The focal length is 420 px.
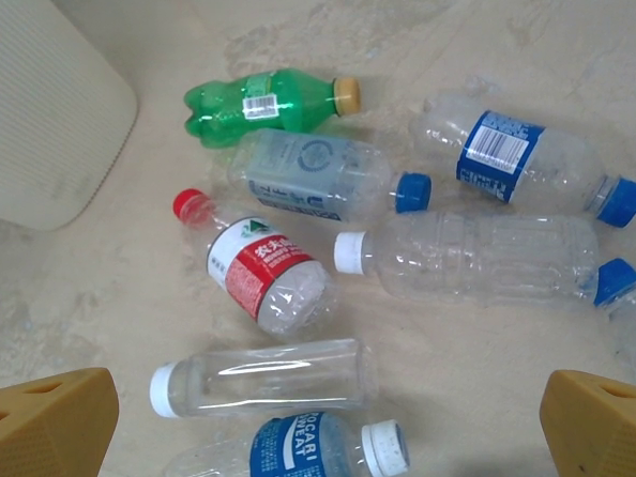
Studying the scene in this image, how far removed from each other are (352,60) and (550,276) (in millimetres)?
284

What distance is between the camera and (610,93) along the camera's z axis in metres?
0.321

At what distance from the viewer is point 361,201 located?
0.313m

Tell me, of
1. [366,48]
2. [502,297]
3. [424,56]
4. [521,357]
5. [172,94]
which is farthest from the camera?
[172,94]

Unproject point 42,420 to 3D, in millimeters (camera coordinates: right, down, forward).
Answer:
(-48, 32, 73)

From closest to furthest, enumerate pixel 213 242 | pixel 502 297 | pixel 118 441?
pixel 502 297 → pixel 213 242 → pixel 118 441

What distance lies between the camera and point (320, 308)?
29.5cm

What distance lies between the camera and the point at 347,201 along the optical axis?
31.2 cm

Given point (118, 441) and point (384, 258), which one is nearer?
point (384, 258)

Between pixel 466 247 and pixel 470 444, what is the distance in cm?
12.9

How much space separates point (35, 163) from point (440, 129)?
0.370 m

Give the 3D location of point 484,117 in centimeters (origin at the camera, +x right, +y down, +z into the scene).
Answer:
(11.5, -8.4, 28.9)

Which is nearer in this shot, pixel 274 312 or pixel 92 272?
pixel 274 312

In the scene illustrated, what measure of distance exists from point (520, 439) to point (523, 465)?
0.015 meters

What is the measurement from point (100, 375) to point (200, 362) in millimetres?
203

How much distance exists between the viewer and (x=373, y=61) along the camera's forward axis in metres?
0.408

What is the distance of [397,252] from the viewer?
0.911ft

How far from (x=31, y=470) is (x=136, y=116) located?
487mm

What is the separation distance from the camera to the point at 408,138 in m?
0.365

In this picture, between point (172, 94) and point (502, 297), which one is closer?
point (502, 297)

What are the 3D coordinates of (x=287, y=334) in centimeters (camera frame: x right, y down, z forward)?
(-2.1, 6.5, 28.6)

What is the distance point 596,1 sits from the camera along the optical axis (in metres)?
0.352

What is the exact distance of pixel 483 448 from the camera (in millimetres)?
268
